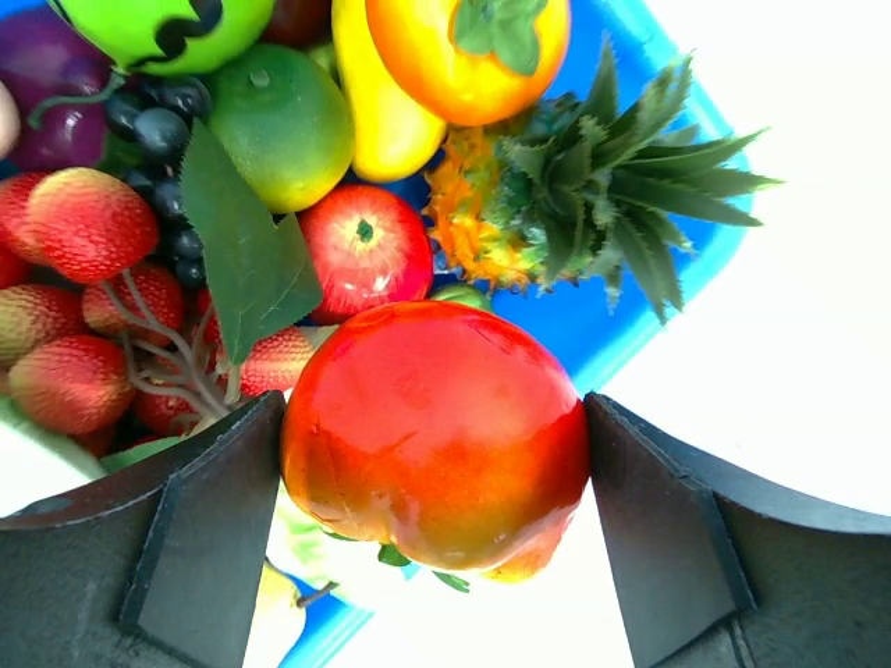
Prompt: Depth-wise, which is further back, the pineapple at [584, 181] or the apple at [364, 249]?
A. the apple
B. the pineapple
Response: A.

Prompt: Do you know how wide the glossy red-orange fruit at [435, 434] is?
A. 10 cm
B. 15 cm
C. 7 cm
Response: C.

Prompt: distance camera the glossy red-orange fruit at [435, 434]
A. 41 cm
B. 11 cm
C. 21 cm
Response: B.

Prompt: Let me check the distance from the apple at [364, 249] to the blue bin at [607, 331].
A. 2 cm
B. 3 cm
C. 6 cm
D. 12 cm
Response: D.

